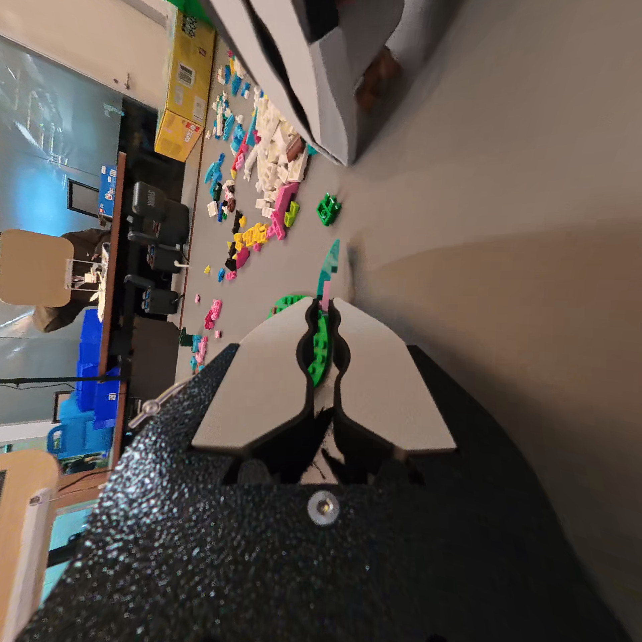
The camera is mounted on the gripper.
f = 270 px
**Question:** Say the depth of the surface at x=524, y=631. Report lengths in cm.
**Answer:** about 3.7cm

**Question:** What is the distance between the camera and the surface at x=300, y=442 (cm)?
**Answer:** about 7.3cm

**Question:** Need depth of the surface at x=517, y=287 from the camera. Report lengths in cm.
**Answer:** about 8.4cm

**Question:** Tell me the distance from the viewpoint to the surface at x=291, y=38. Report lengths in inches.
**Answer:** about 4.0in

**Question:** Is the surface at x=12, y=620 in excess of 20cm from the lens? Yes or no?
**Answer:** yes

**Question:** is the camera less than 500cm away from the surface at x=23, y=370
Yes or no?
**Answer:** yes

